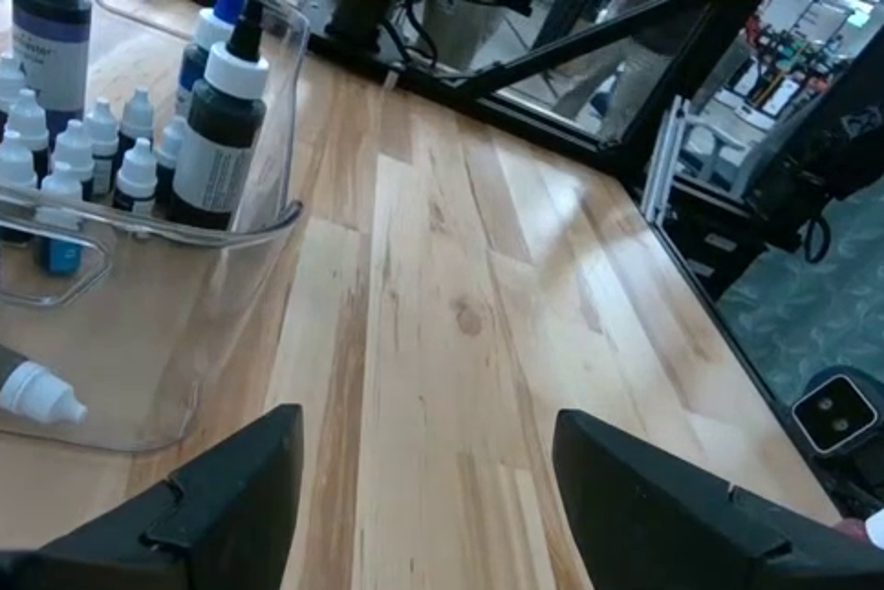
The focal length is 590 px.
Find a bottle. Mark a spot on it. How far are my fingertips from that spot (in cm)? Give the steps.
Where the fingertips would meet: pixel (442, 439), depth: about 11.0 cm
Bottle: pixel (226, 118), depth: about 27.1 cm
Ahead = object depth - fingertip depth = 27.1 - 11.0 = 16.1 cm
Right of the fingertips: about -8.4 cm
Down from the fingertips: about -11.9 cm
Straight-line distance = sqrt(ahead^2 + right^2 + down^2) = sqrt(16.1^2 + (-8.4)^2 + (-11.9)^2) = 21.7 cm
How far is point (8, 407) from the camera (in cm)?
19.4
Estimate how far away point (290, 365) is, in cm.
27.8
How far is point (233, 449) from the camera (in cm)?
8.6
